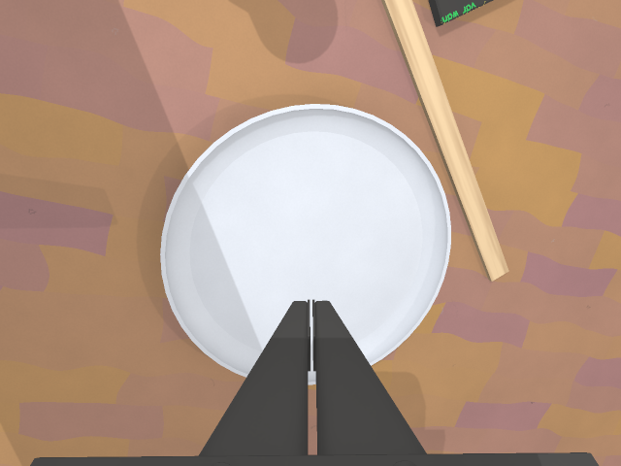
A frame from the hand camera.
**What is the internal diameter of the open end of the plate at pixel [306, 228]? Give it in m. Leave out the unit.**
0.14

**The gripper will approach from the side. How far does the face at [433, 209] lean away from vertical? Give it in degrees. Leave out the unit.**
57

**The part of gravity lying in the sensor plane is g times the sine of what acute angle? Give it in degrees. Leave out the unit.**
21

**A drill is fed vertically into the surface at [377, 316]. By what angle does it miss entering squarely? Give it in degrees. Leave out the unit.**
0

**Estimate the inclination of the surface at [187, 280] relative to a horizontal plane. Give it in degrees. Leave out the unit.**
23

